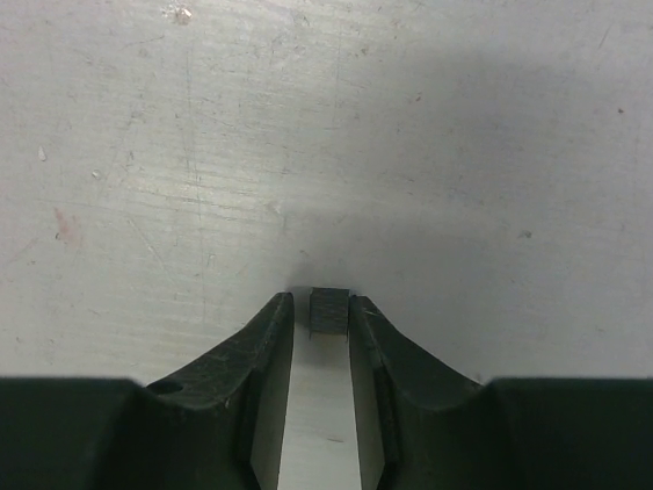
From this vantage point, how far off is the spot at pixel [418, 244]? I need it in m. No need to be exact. Close to 0.14 m.
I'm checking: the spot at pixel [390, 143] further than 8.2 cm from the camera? Yes
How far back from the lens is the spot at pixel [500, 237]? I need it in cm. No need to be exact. 14 cm from the camera.
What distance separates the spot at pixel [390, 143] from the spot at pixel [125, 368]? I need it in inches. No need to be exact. Approximately 5 in.
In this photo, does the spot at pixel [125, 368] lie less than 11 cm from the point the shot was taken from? No
